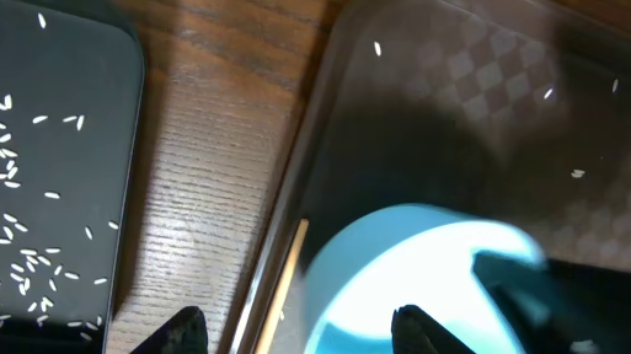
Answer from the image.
* **lens-to-point at (x=101, y=84) distance:** 0.176 m.
* **farther target (the point at (x=42, y=154), the point at (x=225, y=305)):** The point at (x=225, y=305).
* **camera depth of the point at (x=79, y=280):** 0.198 m.
